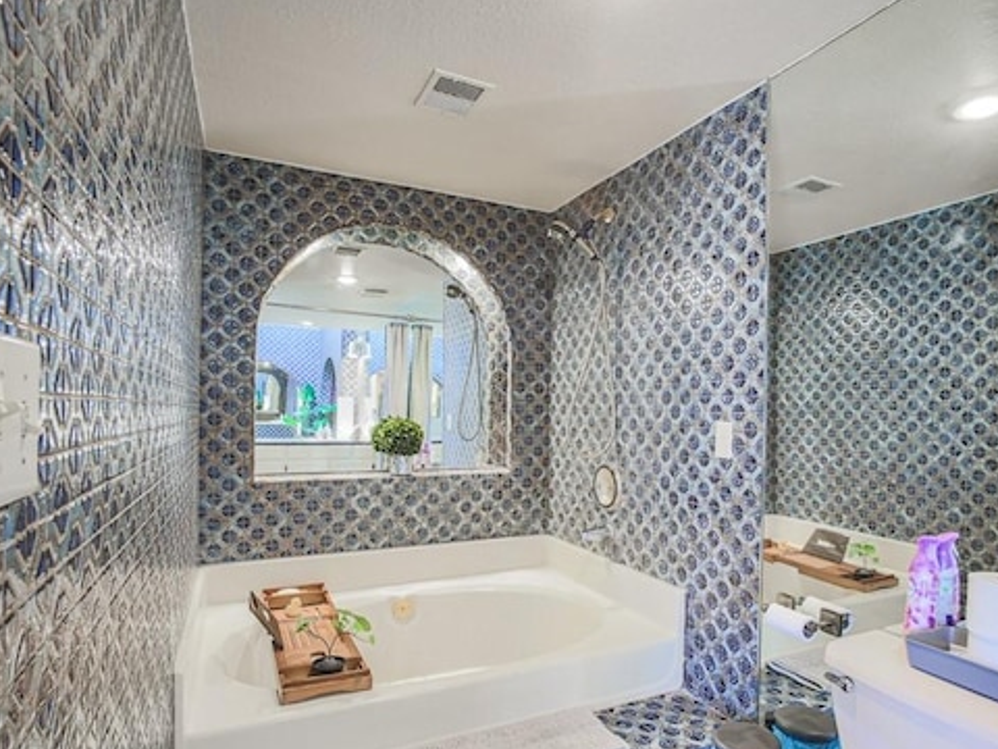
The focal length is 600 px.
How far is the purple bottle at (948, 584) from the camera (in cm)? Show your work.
Edges: (949, 531), (949, 625)
True span ≈ 22.6 cm
Span in the image = 625 - 531 = 94 px
Distance = focal length × true span / span in the image = 600 × 22.6 / 94 = 144.3 cm
